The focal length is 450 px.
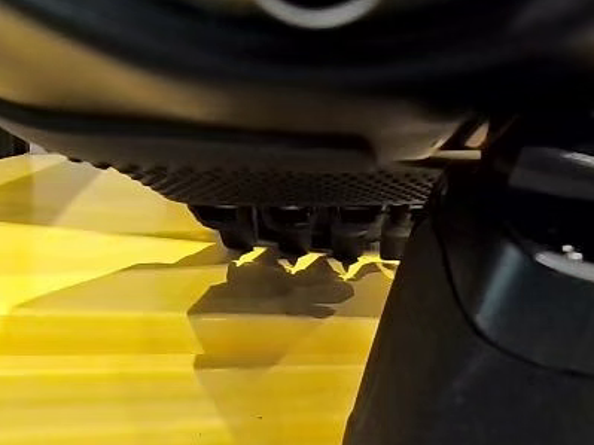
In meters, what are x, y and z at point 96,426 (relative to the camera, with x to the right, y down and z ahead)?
(-0.047, 0.048, 0.104)

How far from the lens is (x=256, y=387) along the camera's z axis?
10.4 cm

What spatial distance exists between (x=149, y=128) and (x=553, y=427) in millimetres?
67

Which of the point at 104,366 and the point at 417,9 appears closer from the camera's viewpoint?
the point at 417,9

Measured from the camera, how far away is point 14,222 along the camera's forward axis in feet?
0.499

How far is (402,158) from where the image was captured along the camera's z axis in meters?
0.066

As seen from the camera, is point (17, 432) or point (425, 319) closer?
point (425, 319)

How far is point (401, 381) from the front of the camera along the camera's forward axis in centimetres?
6.7

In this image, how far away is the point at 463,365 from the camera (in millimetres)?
59

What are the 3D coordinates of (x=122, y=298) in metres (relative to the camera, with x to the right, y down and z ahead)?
(-0.041, 0.019, 0.110)

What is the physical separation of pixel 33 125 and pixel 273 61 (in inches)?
1.28

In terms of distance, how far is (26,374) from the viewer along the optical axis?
0.101 meters

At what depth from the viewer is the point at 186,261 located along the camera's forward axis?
0.134 metres

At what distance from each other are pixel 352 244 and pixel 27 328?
75mm

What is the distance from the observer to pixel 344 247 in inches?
4.33

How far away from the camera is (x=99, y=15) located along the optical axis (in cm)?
5.1

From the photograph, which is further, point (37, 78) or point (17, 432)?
point (17, 432)

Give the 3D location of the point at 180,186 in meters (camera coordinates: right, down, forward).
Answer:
(-0.020, -0.006, 0.083)

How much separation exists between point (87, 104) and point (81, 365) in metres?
0.066

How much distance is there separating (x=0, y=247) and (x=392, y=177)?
11.4 cm

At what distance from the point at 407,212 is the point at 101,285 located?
0.077m
